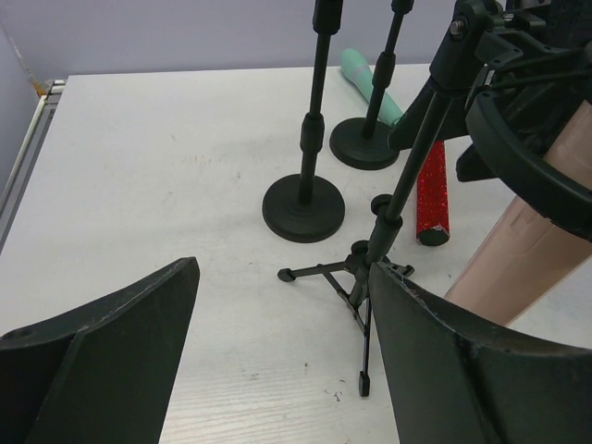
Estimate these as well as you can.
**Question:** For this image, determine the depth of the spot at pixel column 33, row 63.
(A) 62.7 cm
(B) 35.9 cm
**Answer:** A

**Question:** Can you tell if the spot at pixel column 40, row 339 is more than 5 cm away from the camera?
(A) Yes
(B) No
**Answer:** A

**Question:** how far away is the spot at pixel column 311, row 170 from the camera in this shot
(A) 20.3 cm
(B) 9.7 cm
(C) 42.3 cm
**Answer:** C

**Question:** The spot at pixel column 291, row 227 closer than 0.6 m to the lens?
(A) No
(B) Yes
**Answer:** B

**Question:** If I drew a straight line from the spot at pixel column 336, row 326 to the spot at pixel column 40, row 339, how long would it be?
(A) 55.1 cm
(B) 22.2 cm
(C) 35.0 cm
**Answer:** C

